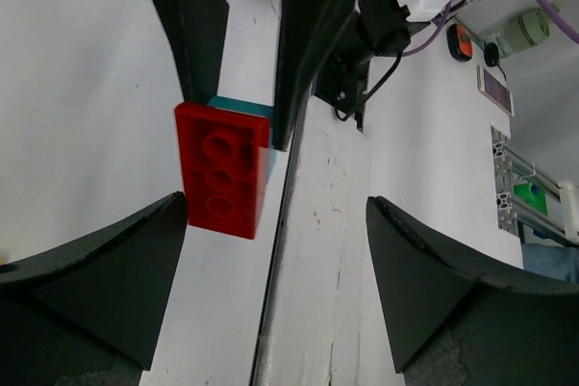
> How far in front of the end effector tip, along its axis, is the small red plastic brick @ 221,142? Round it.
Roughly 1 cm
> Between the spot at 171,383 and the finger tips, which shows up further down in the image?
The spot at 171,383
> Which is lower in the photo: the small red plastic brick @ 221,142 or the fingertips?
The fingertips
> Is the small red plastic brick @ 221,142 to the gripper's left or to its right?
Left
